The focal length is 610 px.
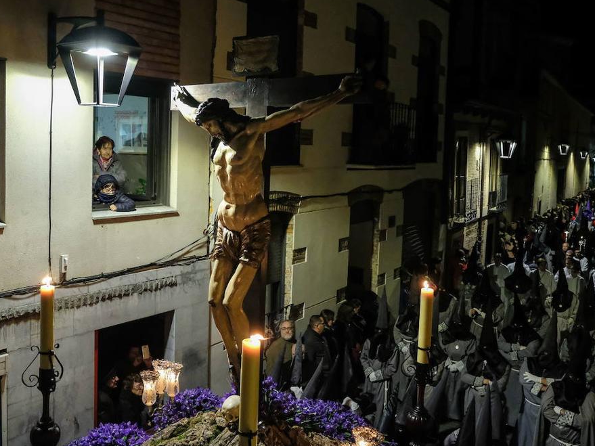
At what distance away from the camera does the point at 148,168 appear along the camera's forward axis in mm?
8042

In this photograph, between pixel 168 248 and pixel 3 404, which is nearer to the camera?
pixel 3 404

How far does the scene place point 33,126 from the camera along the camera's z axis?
249 inches

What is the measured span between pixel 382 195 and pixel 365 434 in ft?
31.5

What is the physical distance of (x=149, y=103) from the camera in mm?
7977

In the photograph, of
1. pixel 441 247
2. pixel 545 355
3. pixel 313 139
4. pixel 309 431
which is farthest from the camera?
pixel 441 247

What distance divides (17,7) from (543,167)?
26548 millimetres

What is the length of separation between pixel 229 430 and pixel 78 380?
3221 millimetres

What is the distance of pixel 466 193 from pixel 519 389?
35.5ft

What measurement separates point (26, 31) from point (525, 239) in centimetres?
1449

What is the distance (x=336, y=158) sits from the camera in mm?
12093

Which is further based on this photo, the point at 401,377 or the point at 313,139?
the point at 313,139

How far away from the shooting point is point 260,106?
14.0ft

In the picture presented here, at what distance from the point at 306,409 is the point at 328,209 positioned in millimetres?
6699

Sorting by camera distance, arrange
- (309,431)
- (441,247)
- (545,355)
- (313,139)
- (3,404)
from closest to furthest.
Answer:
(309,431), (3,404), (545,355), (313,139), (441,247)

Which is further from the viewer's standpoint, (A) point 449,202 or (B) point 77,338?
(A) point 449,202

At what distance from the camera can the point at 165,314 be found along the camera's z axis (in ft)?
27.1

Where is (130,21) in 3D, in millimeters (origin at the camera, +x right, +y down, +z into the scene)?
(-2000, -2421, 7229)

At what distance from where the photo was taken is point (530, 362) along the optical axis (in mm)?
8012

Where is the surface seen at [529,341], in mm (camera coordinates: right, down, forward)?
(3340, 1713, 9045)

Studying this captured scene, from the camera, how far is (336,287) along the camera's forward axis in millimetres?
12567

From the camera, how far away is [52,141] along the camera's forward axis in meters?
6.54

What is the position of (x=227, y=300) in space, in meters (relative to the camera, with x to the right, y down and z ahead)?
(-0.51, 0.56, 4.39)
